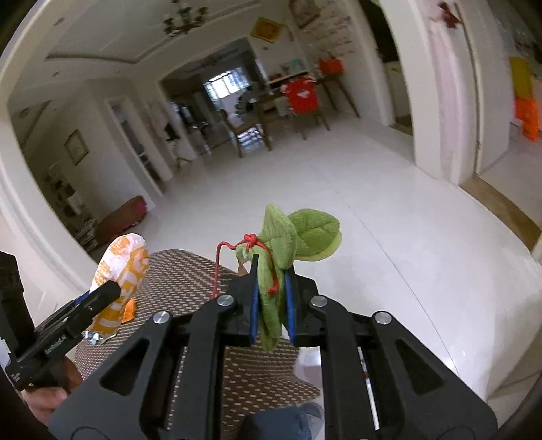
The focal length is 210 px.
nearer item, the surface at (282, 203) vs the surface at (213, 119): The surface at (282, 203)
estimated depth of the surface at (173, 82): 4.02 m
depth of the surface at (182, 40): 3.05 m
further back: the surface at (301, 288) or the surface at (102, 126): The surface at (102, 126)
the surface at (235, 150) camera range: 3.68 m
